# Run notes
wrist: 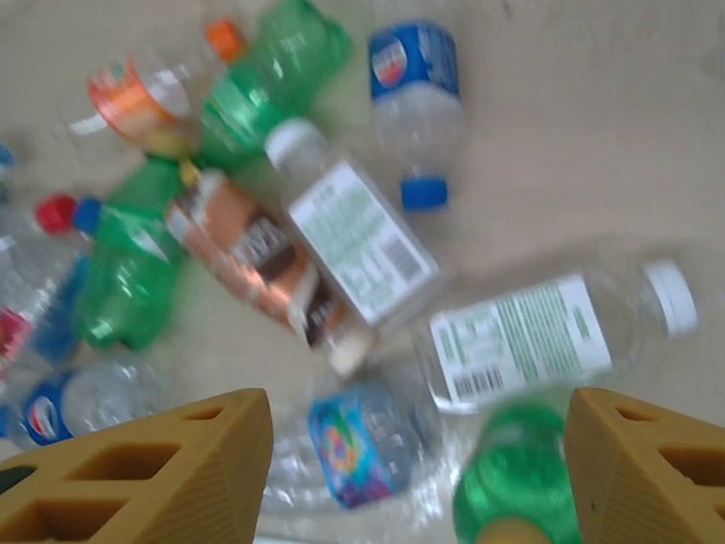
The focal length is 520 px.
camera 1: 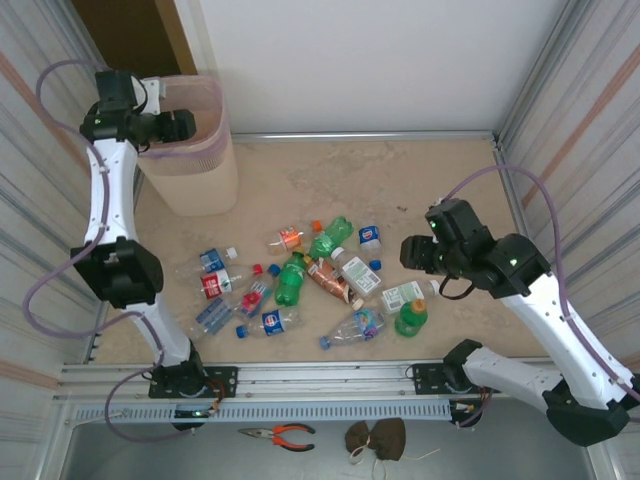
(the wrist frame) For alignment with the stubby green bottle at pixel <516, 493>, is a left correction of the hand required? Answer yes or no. No.
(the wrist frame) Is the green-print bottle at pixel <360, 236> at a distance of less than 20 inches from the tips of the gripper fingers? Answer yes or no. Yes.
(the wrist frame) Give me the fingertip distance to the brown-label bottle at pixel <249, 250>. 10.3 inches.
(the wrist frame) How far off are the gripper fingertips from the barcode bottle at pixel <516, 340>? 8.4 inches.
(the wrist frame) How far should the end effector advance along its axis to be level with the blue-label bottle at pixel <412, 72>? 10.1 inches.
